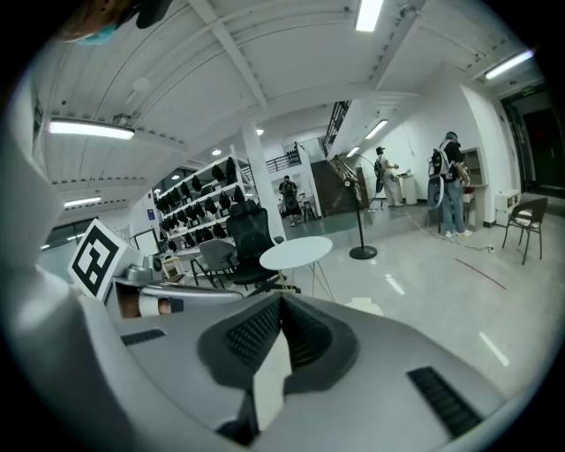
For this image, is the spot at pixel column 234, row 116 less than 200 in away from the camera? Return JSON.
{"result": true}
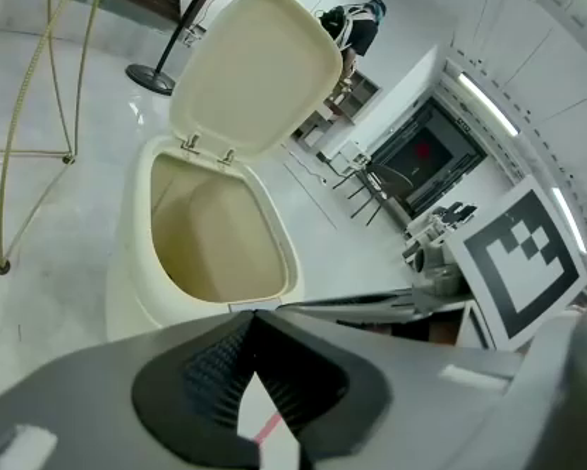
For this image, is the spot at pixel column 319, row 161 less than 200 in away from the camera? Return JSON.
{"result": true}
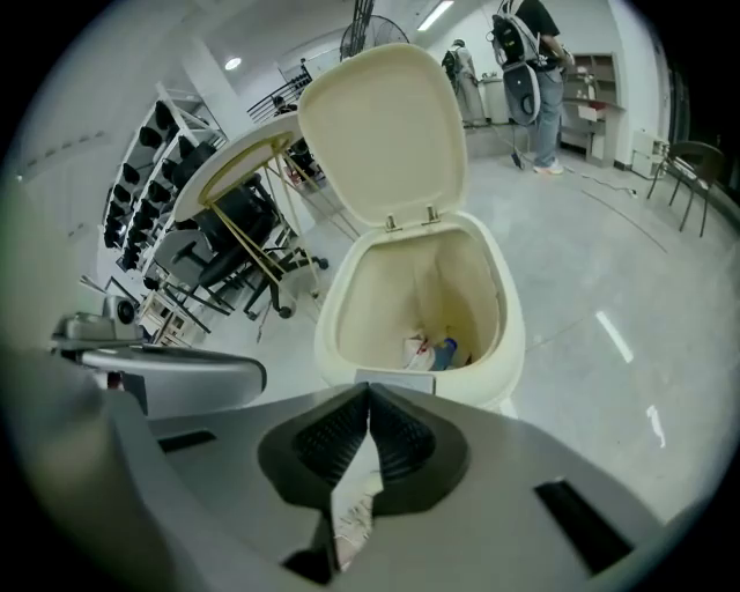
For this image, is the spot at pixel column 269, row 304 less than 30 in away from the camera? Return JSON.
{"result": false}
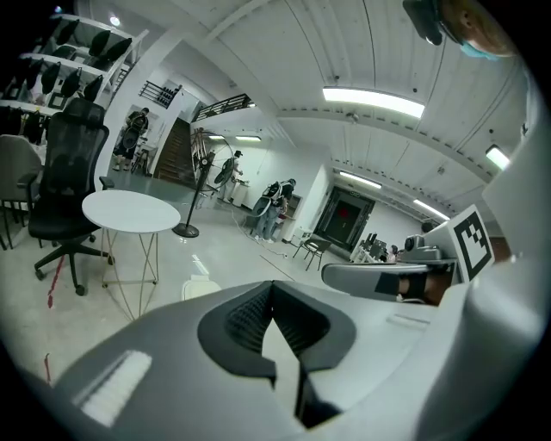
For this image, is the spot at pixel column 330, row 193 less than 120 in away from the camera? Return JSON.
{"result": false}
